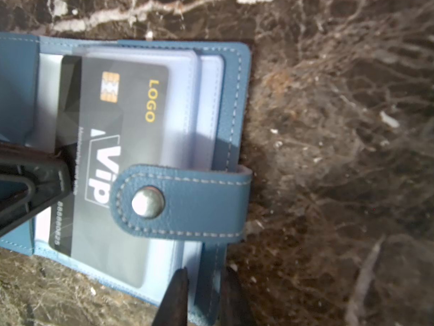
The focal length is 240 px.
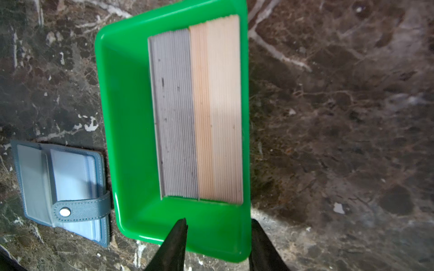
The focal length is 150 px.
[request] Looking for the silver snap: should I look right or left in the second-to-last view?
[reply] left
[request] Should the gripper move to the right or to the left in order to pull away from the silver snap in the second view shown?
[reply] right
